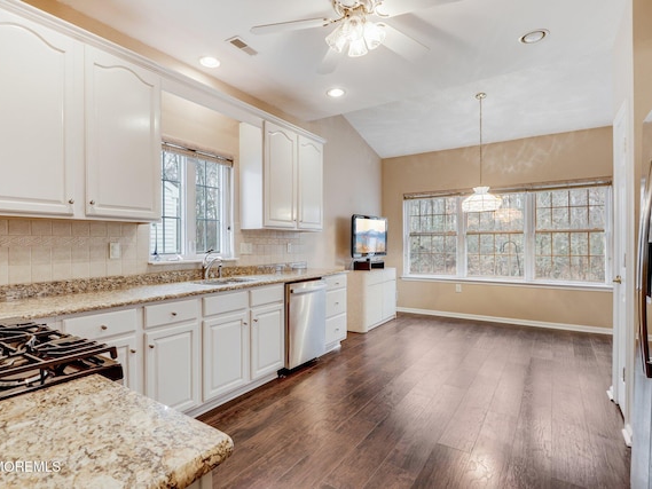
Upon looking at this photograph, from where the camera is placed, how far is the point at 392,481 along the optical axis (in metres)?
1.86

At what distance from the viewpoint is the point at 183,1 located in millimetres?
2222

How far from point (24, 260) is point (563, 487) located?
10.3ft

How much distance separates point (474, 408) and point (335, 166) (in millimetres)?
3499

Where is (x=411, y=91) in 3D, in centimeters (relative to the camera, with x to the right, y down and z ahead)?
(82, -148, 352)

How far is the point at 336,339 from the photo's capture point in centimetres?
405

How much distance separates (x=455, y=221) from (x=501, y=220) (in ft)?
2.13

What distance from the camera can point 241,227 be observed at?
3609 millimetres

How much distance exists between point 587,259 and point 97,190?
5718 mm

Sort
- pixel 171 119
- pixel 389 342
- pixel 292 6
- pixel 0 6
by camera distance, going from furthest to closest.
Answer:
1. pixel 389 342
2. pixel 171 119
3. pixel 292 6
4. pixel 0 6

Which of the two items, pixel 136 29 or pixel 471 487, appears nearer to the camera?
pixel 471 487

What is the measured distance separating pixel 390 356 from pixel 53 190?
10.6ft

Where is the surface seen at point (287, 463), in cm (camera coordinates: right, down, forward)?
(-22, 120, 198)

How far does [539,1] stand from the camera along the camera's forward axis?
2315 mm

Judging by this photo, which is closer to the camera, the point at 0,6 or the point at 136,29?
the point at 0,6

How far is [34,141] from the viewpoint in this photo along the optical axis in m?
1.85

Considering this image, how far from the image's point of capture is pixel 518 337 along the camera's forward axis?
465 cm

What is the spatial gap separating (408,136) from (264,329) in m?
3.96

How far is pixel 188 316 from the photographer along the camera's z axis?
2.34m

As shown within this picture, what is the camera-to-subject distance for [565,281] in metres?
5.13

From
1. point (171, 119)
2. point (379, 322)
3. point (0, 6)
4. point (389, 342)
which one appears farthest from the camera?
point (379, 322)

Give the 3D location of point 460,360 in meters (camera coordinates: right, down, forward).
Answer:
(1.36, 1.18, 3.74)
